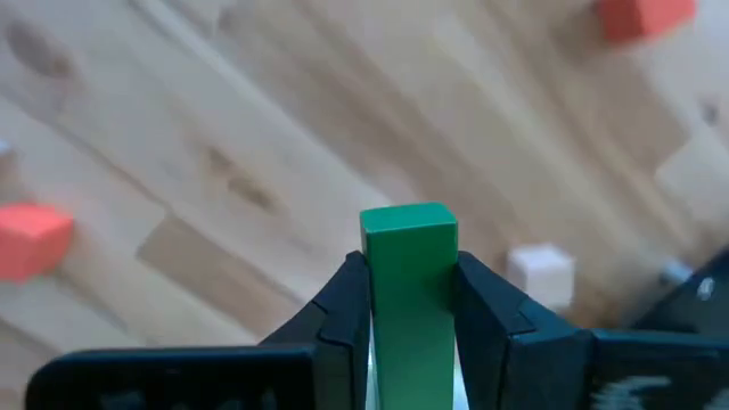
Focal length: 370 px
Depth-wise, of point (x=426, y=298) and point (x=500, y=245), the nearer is point (x=426, y=298).
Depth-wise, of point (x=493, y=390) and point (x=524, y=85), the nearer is point (x=493, y=390).
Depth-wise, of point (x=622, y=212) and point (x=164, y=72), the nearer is point (x=164, y=72).
